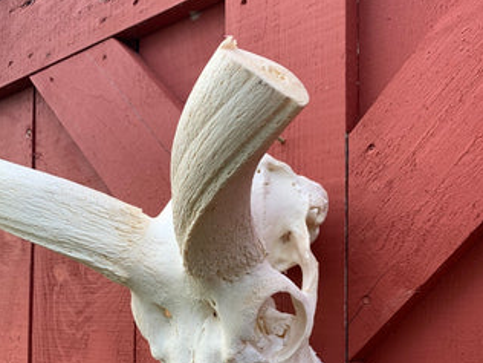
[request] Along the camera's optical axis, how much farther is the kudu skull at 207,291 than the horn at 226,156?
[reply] 12.0cm
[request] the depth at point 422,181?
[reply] 81.5cm
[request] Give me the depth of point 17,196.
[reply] 72.8cm
